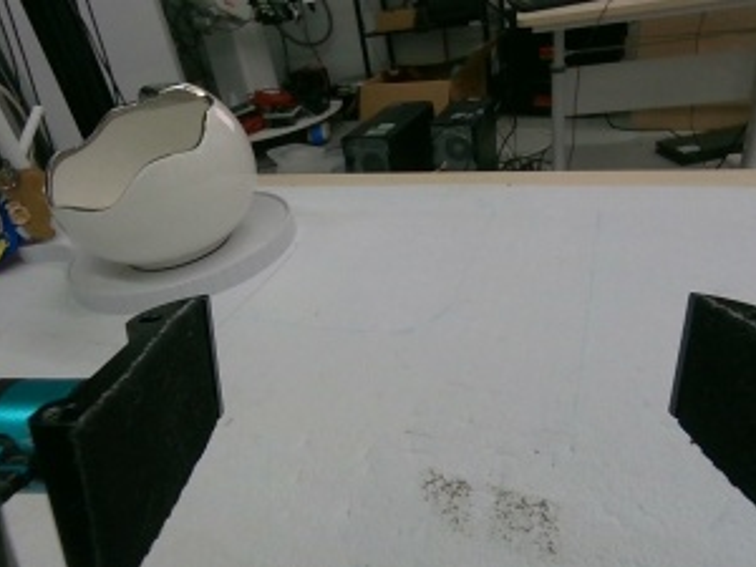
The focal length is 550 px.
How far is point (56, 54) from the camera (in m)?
1.277
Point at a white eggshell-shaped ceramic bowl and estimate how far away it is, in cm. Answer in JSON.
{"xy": [152, 185], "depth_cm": 31.5}
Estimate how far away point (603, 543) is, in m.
0.177
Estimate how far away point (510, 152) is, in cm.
226.1
